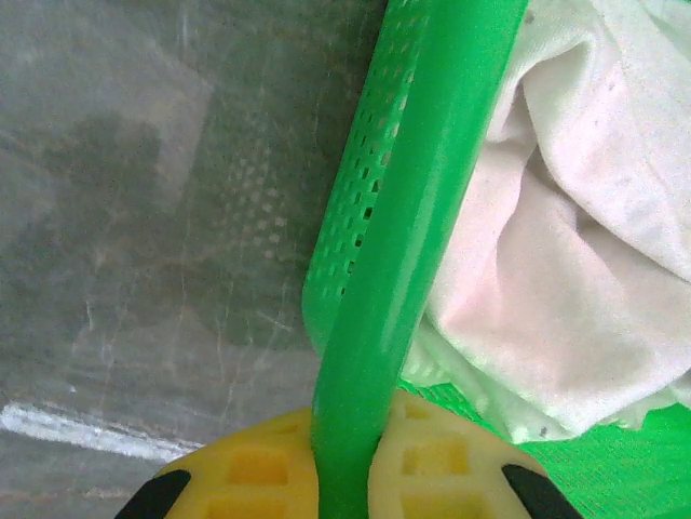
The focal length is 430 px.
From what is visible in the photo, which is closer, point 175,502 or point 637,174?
point 175,502

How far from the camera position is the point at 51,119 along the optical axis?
12.0cm

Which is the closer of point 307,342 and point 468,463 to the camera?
point 468,463

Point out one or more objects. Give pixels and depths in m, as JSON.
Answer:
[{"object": "shirt", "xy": [561, 270], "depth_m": 0.134}]

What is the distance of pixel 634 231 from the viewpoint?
0.141 m

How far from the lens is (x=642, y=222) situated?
0.458 feet

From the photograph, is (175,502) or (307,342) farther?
(307,342)

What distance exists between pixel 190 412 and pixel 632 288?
160 millimetres

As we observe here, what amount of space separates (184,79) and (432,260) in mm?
112

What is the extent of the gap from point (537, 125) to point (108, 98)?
0.417 feet

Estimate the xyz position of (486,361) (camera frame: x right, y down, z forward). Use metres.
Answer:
(0.042, 0.029, 0.123)

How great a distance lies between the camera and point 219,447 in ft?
0.220

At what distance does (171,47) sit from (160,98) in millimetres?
16

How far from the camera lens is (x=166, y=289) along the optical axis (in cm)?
14.4

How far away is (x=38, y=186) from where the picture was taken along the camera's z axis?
4.77 inches

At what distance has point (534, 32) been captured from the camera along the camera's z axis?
113mm

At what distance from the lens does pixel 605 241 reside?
0.145 metres

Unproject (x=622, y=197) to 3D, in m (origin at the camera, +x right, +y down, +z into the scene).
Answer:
(0.092, -0.021, 0.137)
